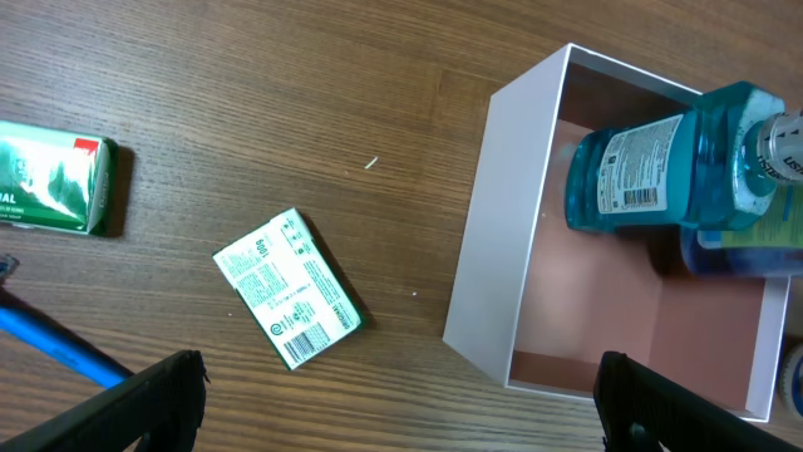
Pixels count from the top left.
In the pointing direction, the distance still to close between the jaws and the box at pixel (565,296) is 0.196 m.
The hand-frame displacement from the fingertips to the green packet at pixel (57,163) is 0.187 m to the left, 0.007 m up and 0.140 m forward.
To point right at the bottle at pixel (690,170), I need to shift 0.157 m to the right and 0.003 m up.
Horizontally, the box at pixel (565,296) is offset from the gripper to the right.
